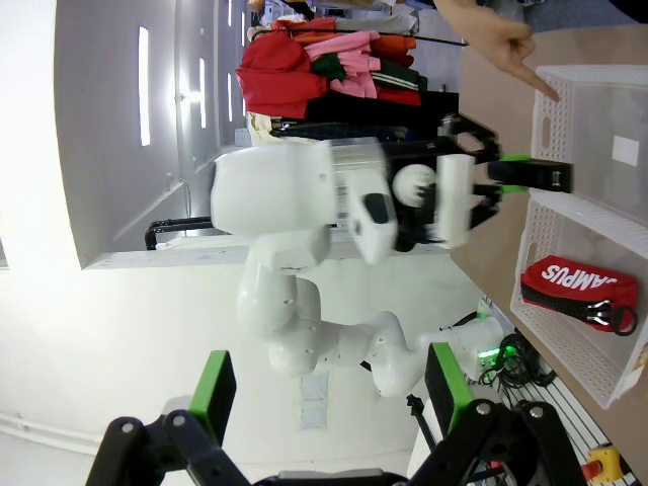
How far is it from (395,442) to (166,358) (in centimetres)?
185.6

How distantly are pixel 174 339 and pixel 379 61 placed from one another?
1903mm

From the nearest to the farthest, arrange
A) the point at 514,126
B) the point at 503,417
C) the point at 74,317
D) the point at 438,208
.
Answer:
1. the point at 503,417
2. the point at 438,208
3. the point at 514,126
4. the point at 74,317

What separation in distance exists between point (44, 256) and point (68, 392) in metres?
1.132

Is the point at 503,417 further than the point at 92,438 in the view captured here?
No

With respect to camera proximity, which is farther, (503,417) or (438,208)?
(438,208)

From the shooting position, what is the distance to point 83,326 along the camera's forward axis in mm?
1952

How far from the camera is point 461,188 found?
27.2 cm

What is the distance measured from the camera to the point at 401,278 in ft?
6.844

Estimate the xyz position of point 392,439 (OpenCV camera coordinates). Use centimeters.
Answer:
(53.4, 151.9, 259.6)

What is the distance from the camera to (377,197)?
1.051ft

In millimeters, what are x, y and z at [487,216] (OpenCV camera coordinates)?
(183, -35, 385)

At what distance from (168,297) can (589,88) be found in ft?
6.699

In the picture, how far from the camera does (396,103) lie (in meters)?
1.784

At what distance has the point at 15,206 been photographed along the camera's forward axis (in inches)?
63.68

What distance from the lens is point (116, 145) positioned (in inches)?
88.56

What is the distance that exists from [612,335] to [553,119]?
0.348 metres

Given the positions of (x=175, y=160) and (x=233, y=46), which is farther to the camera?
(x=233, y=46)

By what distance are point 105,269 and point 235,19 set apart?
16.419 ft

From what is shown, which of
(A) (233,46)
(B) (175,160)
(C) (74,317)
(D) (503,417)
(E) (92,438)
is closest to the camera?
(D) (503,417)

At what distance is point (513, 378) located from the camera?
0.843m

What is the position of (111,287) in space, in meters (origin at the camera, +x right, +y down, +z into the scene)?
(-1.228, 0.229, 1.872)

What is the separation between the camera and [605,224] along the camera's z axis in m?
0.379
